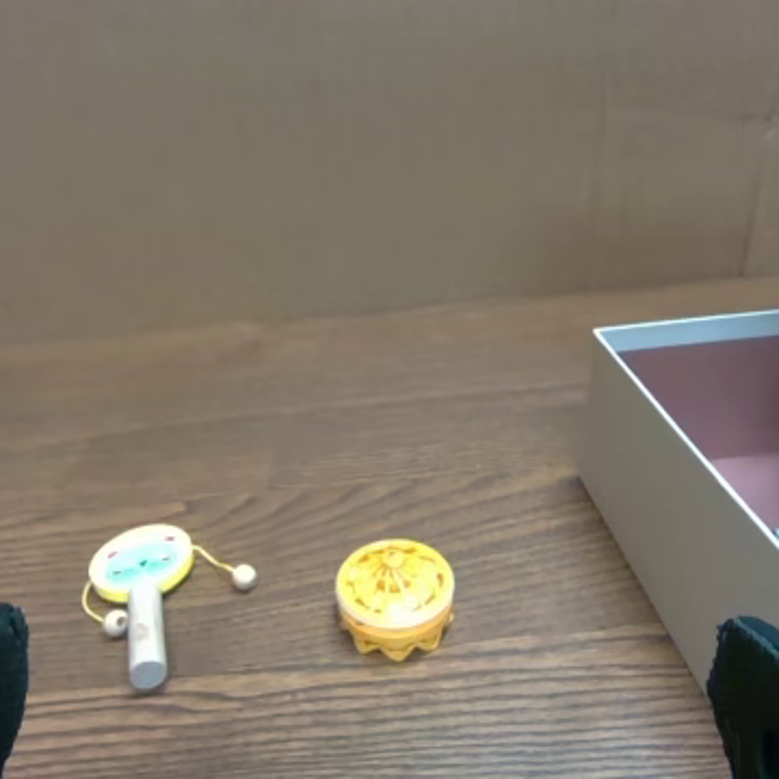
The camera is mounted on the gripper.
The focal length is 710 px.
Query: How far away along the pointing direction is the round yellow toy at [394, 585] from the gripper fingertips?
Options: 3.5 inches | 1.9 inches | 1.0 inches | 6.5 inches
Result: 6.5 inches
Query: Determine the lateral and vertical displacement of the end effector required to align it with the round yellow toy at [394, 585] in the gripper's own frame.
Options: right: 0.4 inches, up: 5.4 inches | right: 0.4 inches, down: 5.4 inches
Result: right: 0.4 inches, down: 5.4 inches
